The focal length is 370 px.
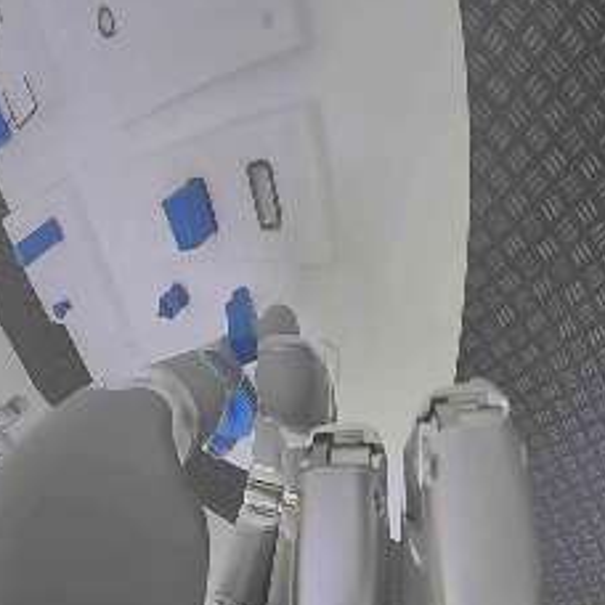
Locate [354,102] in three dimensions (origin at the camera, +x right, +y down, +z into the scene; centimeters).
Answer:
(1.9, -5.5, 12.2)

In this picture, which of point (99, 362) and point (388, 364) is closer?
point (388, 364)

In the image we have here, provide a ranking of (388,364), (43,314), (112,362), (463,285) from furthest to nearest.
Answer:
1. (43,314)
2. (112,362)
3. (388,364)
4. (463,285)

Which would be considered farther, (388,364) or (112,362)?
(112,362)

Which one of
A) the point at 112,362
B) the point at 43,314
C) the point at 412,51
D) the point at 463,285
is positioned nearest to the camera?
the point at 412,51

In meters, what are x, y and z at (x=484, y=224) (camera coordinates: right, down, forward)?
(0.065, -0.025, 0.127)

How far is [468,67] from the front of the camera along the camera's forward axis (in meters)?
0.11

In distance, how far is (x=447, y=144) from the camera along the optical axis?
116 millimetres

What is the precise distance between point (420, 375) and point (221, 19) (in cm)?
13.9

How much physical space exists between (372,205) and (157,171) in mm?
104

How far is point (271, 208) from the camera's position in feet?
0.49

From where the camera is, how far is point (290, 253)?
0.16 meters

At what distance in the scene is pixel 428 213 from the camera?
0.13m

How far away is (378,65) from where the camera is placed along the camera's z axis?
0.371 ft

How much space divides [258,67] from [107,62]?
79 mm

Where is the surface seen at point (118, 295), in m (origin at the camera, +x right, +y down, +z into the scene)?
(-0.139, -0.009, 0.253)

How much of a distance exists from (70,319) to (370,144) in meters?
0.31

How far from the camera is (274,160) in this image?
140mm

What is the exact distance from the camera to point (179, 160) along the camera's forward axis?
0.526 ft

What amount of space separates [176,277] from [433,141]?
6.01 inches

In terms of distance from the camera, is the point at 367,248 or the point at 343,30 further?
the point at 367,248

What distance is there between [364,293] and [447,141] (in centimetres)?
6.0

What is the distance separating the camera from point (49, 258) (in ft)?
0.85
